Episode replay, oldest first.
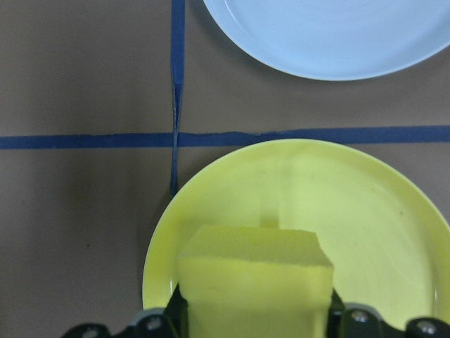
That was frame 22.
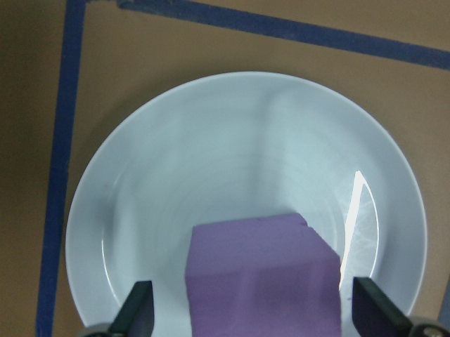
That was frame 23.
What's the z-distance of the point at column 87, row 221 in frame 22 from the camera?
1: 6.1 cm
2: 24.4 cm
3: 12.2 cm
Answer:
2
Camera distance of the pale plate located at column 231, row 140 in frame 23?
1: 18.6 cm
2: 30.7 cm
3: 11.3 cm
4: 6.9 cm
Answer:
1
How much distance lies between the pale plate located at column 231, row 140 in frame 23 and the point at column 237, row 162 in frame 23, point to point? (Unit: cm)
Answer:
1.3 cm.
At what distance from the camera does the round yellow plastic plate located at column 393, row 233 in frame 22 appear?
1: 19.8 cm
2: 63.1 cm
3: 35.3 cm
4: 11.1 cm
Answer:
1
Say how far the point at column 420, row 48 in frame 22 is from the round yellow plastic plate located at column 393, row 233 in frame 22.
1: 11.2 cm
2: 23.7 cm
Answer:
1
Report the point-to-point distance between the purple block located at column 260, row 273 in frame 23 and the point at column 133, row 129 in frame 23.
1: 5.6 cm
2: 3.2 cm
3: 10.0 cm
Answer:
3
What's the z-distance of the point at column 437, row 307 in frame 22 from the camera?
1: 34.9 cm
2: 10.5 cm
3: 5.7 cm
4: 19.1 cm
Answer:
4
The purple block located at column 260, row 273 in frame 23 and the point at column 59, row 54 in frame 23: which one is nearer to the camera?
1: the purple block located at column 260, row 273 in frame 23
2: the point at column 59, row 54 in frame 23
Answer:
1
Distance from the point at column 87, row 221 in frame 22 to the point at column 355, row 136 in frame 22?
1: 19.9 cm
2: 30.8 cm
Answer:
1
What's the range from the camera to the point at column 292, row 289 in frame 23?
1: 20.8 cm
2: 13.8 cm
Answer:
2
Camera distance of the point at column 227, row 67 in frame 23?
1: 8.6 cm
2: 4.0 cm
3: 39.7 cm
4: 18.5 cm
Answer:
4
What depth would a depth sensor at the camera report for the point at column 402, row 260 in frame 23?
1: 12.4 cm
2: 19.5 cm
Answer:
2
